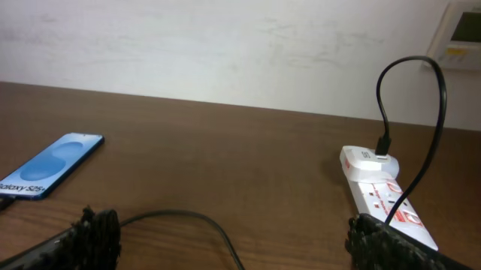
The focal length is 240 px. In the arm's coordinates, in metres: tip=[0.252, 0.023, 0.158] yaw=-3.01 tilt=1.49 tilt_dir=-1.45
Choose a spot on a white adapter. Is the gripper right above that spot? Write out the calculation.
White adapter: pixel (371, 171)
Spot straight below the gripper: below the picture
Offset right in the picture: about 0.192 m
Offset up in the picture: about 0.205 m
Picture right, in the arm's axes = (cos(yaw), sin(yaw)) = (cos(-3.01), sin(-3.01)) = (-0.991, -0.131)
Picture up, in the arm's axes = (-sin(yaw), cos(yaw)) = (0.131, -0.991)
Move = offset right * picture right + offset up * picture up = 0.192 * (-0.991, -0.131) + 0.205 * (0.131, -0.991) = (-0.163, -0.228) m
New position = tip + move = (0.252, 0.023) + (-0.163, -0.228) = (0.089, -0.205) m
Length of the move = sqrt((-0.163)^2 + (-0.228)^2) = 0.280 m
Lined up (within 0.02 m)? 0.280 >= 0.02, so no
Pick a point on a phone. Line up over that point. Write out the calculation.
Phone: pixel (28, 184)
Spot straight below the gripper: below the picture
Offset right in the picture: about -0.280 m
Offset up in the picture: about 0.187 m
Picture right, in the arm's axes = (cos(yaw), sin(yaw)) = (cos(-3.01), sin(-3.01)) = (-0.991, -0.131)
Picture up, in the arm's axes = (-sin(yaw), cos(yaw)) = (0.131, -0.991)
Move = offset right * picture right + offset up * picture up = -0.280 * (-0.991, -0.131) + 0.187 * (0.131, -0.991) = (0.302, -0.149) m
New position = tip + move = (0.252, 0.023) + (0.302, -0.149) = (0.554, -0.126) m
Length of the move = sqrt(0.302^2 + (-0.149)^2) = 0.337 m
Lined up already (within 0.02 m)? 0.337 >= 0.02, so no
